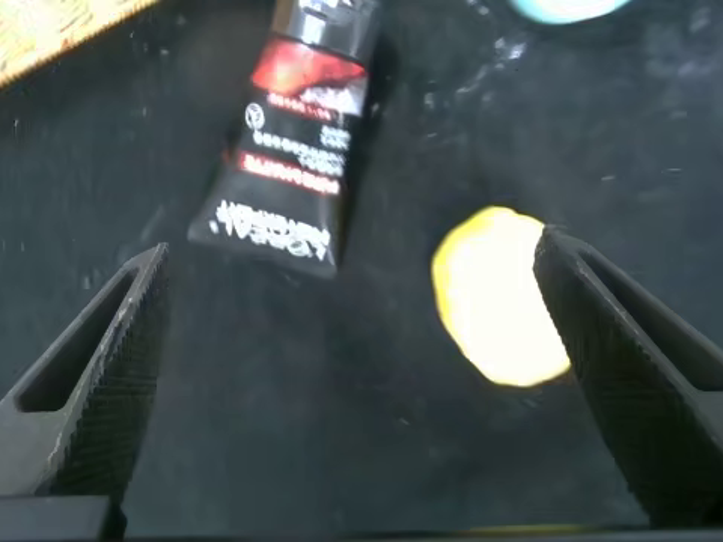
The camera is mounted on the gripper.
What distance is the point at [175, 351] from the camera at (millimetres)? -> 242
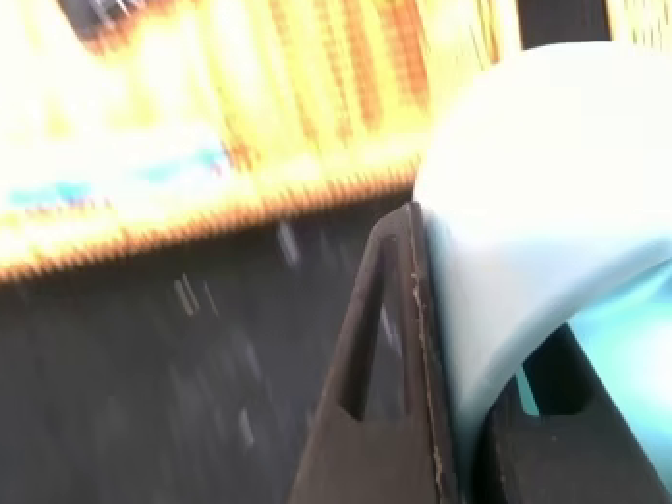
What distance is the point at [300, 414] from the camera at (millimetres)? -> 270
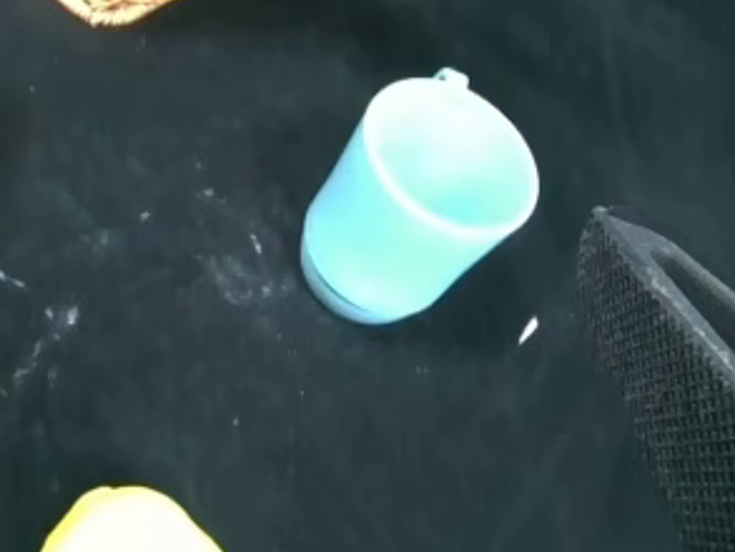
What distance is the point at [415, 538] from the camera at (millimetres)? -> 351
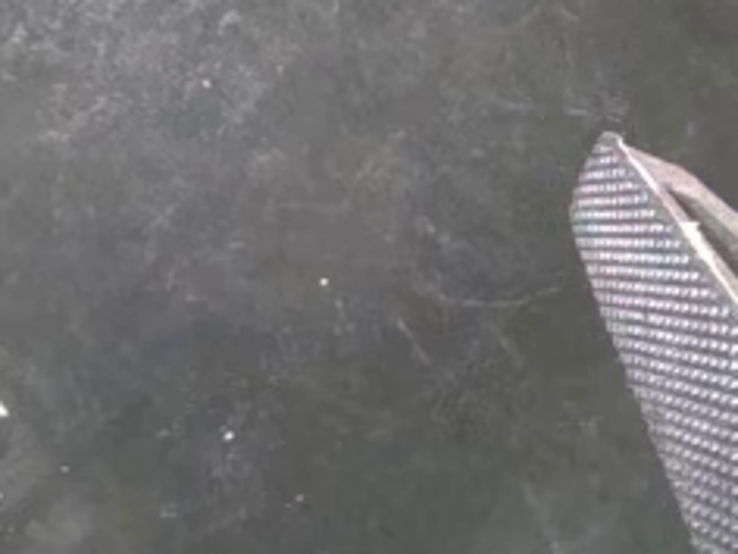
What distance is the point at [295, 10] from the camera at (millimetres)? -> 309
